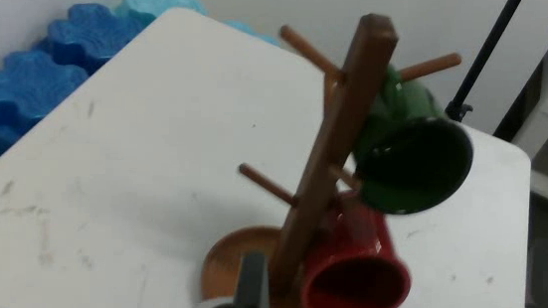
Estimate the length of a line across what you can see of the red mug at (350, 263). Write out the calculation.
Real size ≈ 9.4 cm
Endpoints: (311, 245), (407, 291)
Size in pixels = √((407 − 311)² + (291 − 245)²) = 106 px
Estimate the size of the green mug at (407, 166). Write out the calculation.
Real size ≈ 9.0 cm
Endpoints: (387, 213), (436, 103)
Size in pixels = √((436 − 387)² + (213 − 103)²) = 120 px
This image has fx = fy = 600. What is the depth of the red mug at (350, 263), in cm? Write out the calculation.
Depth = focal length × real size ÷ size in pixels = 600 × 9.4 ÷ 106 = 53.2 cm
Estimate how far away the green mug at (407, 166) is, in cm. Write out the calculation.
Depth = focal length × real size ÷ size in pixels = 600 × 9.0 ÷ 120 = 45.0 cm
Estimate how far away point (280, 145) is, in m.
0.762
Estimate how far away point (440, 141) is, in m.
0.448
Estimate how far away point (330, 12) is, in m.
1.257
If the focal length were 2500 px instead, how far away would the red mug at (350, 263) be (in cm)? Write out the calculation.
Depth = focal length × real size ÷ size in pixels = 2500 × 9.4 ÷ 106 = 221.7 cm
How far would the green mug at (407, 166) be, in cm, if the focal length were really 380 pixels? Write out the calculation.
Depth = focal length × real size ÷ size in pixels = 380 × 9.0 ÷ 120 = 28.5 cm
